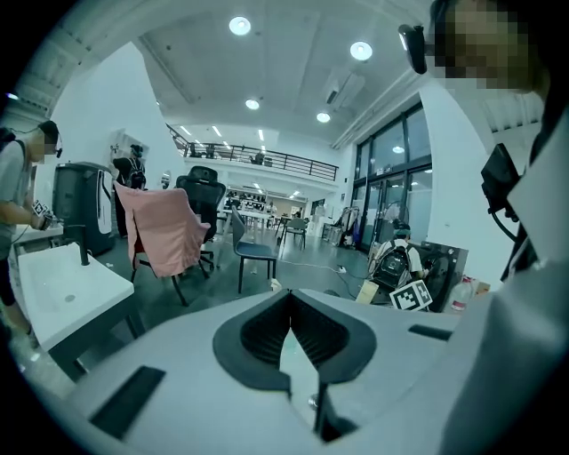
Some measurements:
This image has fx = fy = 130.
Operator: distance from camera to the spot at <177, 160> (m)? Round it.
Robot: ~3.4 m
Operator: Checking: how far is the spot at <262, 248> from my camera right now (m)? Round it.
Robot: ~1.4 m
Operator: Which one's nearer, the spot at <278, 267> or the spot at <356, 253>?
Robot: The spot at <278, 267>
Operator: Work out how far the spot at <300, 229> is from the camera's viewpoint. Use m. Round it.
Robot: ~3.2 m
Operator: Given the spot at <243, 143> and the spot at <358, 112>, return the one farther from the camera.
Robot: The spot at <243, 143>
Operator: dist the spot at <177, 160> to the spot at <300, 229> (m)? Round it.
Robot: ~4.4 m
